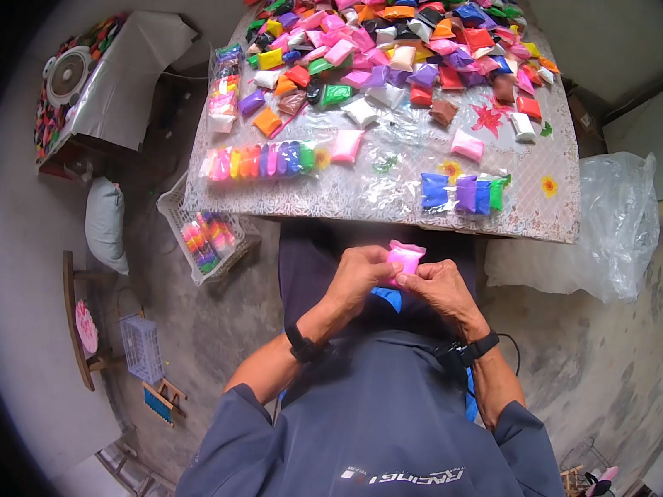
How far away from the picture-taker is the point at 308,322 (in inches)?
13.30

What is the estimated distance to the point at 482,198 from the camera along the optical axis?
37.7 centimetres

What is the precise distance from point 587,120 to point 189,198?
1.694m

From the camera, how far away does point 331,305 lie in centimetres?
33.7

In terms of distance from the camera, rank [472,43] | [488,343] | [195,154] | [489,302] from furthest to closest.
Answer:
1. [489,302]
2. [195,154]
3. [472,43]
4. [488,343]

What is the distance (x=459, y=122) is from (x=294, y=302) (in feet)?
1.593

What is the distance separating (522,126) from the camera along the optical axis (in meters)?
0.362

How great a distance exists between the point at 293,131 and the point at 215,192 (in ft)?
0.707

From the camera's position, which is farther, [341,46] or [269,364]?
[341,46]

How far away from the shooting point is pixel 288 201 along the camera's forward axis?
0.483 meters

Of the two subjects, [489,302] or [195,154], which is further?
[489,302]

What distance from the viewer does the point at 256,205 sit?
497 mm

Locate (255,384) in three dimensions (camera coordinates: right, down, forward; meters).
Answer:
(-0.117, 0.197, 0.326)

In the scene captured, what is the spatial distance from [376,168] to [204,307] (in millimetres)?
1165

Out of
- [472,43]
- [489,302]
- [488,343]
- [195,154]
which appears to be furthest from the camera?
[489,302]

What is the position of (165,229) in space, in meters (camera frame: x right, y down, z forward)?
(-0.964, -0.106, 1.252)

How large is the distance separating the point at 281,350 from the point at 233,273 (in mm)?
929

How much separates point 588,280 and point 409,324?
0.549 m

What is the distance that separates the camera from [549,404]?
0.867 meters

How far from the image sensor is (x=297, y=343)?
332 mm

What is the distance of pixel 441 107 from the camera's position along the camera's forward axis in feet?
1.310

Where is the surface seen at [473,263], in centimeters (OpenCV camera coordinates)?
(59.3, 6.2, 95.8)
